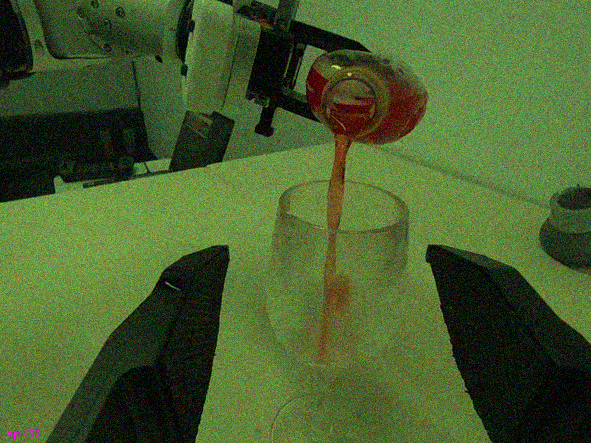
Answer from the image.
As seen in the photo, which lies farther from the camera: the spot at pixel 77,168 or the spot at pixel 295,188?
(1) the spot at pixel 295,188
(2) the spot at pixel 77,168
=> 2
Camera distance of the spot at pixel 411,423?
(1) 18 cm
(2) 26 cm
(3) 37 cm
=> 2
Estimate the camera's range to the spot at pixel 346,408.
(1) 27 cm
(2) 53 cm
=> 1
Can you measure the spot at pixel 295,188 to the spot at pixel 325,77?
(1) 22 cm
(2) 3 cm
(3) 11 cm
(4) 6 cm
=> 4
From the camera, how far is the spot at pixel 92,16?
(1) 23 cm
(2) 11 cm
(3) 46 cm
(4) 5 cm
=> 1
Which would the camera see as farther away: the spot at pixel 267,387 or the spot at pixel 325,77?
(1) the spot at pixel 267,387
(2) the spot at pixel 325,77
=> 1
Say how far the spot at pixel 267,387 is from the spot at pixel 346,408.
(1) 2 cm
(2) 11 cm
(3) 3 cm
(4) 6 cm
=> 4
